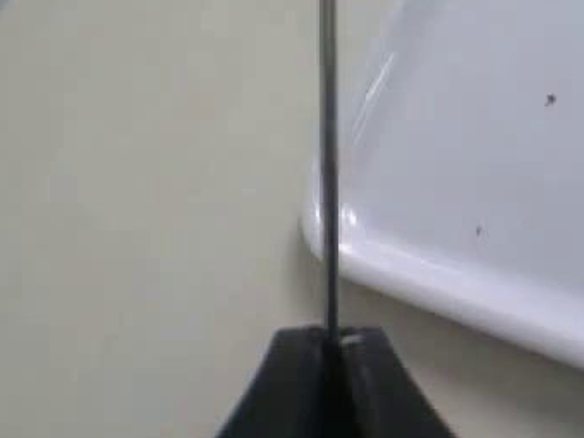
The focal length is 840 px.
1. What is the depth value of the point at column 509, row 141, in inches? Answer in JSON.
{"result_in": 10.0}
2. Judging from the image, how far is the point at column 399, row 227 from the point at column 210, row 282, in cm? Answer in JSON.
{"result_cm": 7.5}
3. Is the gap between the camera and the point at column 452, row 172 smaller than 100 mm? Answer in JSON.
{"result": false}
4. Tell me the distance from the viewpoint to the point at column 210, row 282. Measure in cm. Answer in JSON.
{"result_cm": 30.1}
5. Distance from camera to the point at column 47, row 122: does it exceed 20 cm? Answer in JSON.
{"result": true}
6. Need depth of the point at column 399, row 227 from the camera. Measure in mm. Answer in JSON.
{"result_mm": 264}
